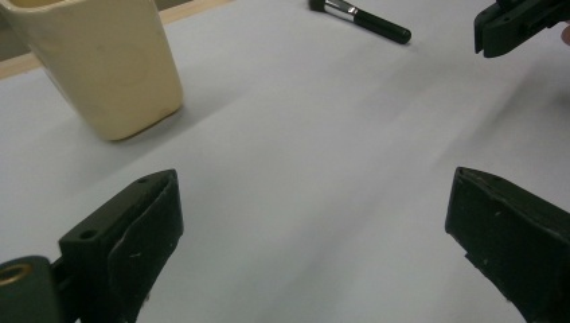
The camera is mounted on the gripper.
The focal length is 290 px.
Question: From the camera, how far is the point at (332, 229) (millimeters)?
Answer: about 191 mm

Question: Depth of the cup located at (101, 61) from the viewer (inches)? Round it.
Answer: about 8 in

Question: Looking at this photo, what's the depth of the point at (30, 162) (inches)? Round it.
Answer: about 9 in

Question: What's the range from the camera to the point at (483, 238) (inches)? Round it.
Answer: about 3 in

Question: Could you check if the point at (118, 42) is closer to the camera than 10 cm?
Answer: no

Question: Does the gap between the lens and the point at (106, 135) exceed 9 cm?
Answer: yes

